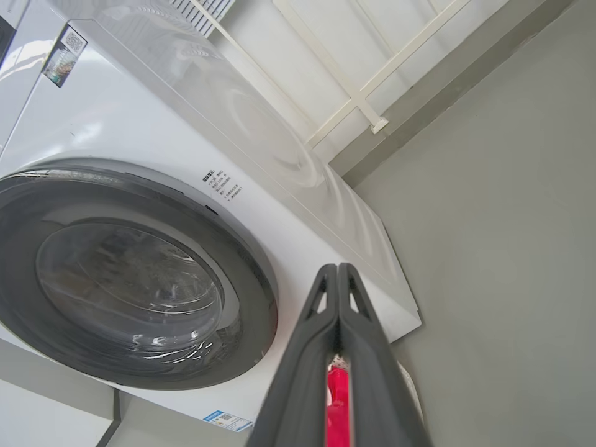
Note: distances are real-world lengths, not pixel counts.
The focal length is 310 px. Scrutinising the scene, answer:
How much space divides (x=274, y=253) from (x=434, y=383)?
35.9 centimetres

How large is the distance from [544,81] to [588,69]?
104 mm

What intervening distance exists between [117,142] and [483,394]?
630mm

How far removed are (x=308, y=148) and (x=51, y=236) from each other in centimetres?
51.5

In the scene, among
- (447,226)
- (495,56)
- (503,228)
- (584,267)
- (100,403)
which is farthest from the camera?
(100,403)

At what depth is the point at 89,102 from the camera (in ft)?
1.222

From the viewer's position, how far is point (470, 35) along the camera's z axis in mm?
1080

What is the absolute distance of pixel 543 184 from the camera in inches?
22.41

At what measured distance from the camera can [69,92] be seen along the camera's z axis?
14.50 inches

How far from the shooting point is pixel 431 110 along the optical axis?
41.28 inches

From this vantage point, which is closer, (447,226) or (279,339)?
(279,339)

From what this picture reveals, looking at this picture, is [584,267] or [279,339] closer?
[584,267]

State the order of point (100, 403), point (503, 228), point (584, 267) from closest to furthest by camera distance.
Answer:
point (584, 267) → point (503, 228) → point (100, 403)

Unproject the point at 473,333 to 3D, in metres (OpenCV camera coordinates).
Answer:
(0.305, 0.193, 0.505)

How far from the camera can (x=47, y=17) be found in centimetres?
33.2

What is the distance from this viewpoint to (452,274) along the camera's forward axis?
612mm

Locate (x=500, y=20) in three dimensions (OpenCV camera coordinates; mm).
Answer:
(723, -730, 996)

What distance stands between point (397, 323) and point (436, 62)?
1.083 meters

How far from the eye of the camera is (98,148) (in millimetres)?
400

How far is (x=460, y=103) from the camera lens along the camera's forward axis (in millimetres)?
990

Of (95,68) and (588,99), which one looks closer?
(95,68)

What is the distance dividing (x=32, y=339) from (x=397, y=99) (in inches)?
52.01

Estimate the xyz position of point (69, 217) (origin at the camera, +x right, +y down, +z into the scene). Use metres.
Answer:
(-0.318, -0.008, 0.438)
